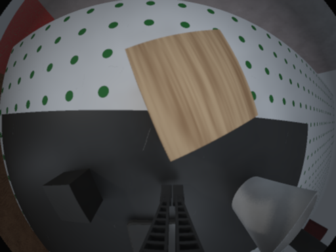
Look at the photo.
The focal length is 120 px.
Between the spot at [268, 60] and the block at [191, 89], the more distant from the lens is the spot at [268, 60].
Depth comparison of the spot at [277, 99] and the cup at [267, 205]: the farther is the spot at [277, 99].
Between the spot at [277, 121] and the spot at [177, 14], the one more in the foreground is the spot at [177, 14].
